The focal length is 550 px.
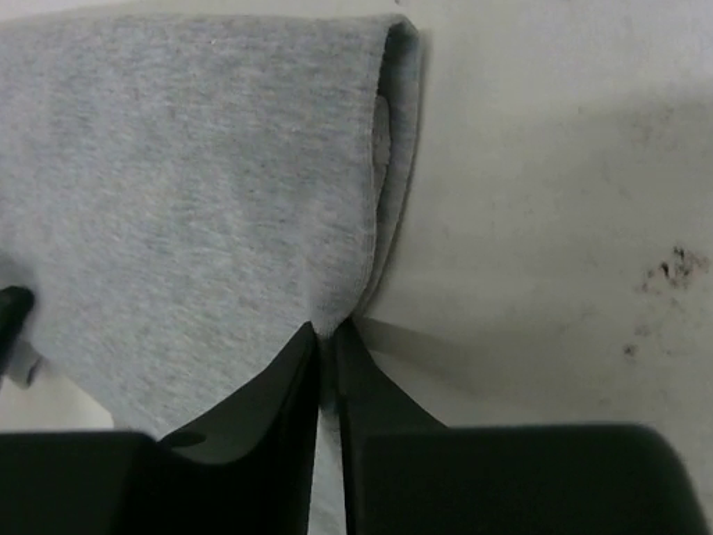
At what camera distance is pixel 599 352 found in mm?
109

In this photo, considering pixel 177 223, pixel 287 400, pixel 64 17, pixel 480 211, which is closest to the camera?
pixel 287 400

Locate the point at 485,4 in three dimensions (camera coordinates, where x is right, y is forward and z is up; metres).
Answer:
(0.025, 0.106, 0.052)

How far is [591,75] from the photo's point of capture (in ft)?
0.320

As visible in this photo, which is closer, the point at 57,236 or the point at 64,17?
the point at 64,17

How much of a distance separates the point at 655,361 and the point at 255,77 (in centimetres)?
11.2

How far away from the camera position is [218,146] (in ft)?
0.511

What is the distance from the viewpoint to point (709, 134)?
89 mm

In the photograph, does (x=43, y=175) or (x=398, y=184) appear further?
(x=43, y=175)

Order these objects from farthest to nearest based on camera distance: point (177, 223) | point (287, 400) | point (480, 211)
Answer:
point (177, 223), point (480, 211), point (287, 400)

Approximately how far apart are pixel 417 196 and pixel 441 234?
10mm

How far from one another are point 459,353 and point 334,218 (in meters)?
0.044

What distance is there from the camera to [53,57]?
204 millimetres

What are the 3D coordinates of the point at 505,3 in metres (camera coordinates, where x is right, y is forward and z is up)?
(0.029, 0.104, 0.051)

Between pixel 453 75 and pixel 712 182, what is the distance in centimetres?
5.2

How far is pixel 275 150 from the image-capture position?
14.2 centimetres

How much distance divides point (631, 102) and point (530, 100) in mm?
18

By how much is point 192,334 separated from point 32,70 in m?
0.131

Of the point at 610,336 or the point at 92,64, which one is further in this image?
the point at 92,64

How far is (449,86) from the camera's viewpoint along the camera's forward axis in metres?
0.116

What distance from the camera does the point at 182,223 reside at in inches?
6.94

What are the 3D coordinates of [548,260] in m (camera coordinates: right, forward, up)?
(0.039, 0.111, 0.001)

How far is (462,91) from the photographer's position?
0.114 meters
